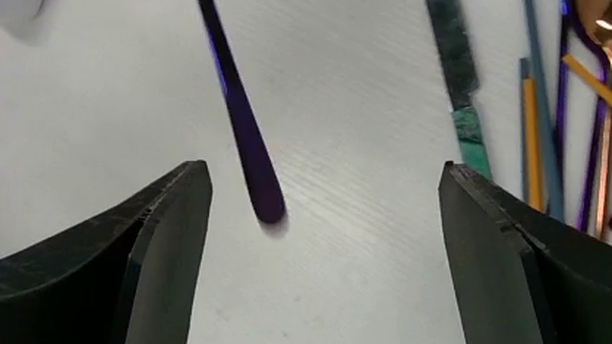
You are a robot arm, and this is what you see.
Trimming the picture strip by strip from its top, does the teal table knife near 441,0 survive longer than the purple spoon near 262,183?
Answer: no
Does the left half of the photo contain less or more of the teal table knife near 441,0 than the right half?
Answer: less
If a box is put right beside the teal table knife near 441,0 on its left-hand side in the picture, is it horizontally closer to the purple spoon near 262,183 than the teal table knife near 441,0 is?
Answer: yes
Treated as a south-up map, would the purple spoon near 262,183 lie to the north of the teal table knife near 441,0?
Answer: yes
